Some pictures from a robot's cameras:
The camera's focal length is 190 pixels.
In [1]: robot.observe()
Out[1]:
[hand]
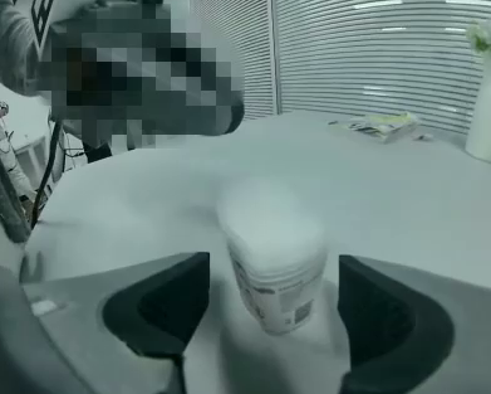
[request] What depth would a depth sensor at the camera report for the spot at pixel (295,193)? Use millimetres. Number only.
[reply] 246
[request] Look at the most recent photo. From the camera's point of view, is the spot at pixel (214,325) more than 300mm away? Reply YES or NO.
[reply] NO
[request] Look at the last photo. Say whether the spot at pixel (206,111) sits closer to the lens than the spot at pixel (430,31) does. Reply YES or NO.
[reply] YES
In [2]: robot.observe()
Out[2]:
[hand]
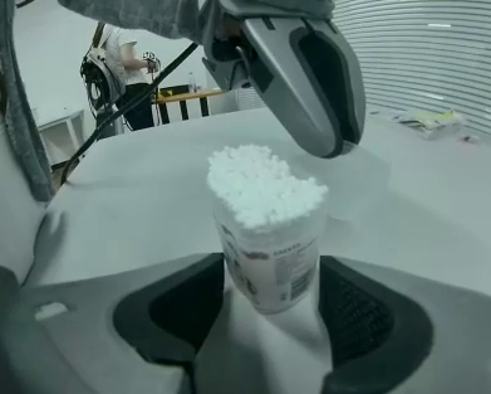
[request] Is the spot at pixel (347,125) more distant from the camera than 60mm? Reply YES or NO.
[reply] YES
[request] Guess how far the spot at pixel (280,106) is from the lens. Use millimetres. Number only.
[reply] 111
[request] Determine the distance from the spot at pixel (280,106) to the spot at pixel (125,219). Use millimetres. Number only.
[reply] 197
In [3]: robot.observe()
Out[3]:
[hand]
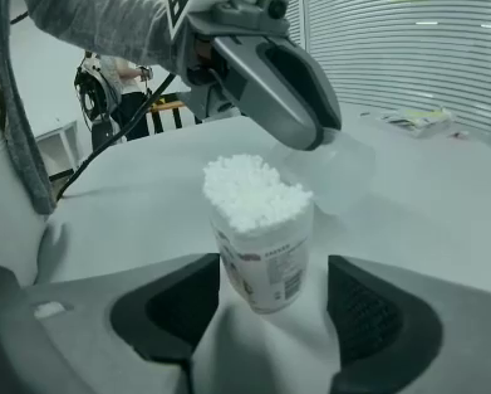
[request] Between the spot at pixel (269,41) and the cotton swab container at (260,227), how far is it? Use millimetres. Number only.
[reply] 156
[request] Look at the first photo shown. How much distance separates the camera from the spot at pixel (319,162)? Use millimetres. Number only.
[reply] 315
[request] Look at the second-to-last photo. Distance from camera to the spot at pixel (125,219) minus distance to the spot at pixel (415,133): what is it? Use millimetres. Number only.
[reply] -106
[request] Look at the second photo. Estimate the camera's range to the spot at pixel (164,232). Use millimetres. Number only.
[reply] 179
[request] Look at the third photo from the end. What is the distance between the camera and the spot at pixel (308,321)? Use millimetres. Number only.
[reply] 112
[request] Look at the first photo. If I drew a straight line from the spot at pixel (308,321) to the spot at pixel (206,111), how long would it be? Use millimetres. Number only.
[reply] 142
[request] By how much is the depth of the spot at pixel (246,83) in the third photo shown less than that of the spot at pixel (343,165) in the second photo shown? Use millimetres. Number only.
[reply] 125
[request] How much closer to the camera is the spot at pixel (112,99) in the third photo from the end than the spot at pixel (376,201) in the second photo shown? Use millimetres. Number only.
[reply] 70
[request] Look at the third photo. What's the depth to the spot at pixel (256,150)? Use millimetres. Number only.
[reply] 341
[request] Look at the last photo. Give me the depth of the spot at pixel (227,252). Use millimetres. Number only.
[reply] 97
